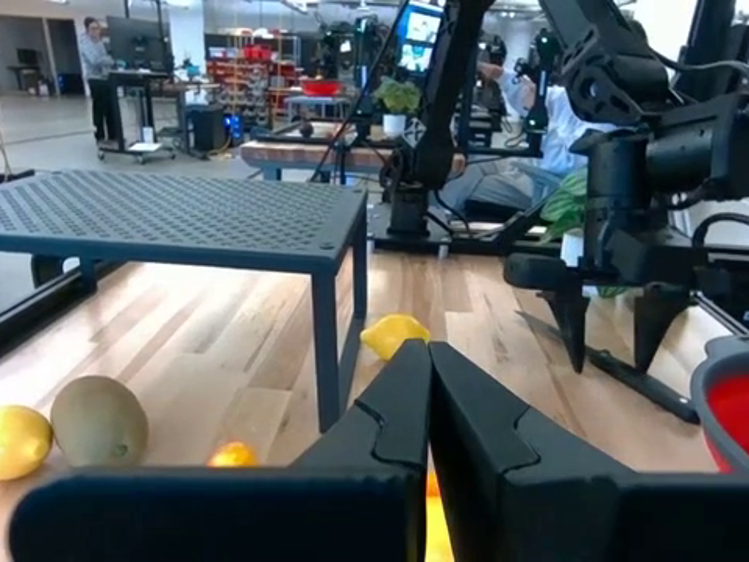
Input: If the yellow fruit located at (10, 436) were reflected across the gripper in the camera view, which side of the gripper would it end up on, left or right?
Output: right
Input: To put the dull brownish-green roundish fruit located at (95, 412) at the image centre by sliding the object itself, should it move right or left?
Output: right
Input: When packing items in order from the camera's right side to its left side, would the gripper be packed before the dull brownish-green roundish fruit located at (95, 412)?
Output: yes
